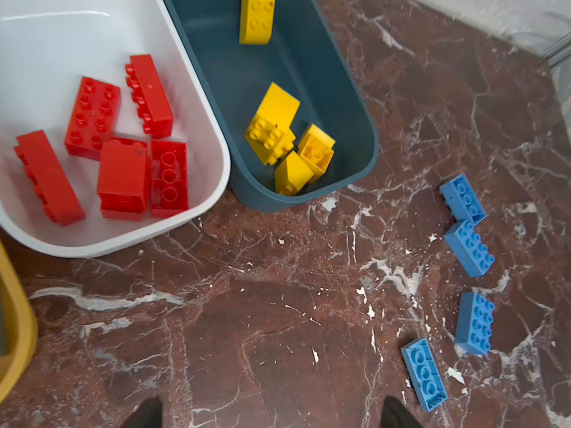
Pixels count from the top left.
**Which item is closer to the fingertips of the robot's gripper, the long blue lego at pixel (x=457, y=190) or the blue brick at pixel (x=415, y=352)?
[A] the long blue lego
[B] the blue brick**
[B]

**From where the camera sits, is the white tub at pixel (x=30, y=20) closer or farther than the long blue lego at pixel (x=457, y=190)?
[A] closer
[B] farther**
[A]

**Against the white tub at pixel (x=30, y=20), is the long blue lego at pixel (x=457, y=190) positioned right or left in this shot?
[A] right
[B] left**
[A]

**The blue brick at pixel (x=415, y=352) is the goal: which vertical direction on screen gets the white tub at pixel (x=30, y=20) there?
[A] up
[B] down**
[B]

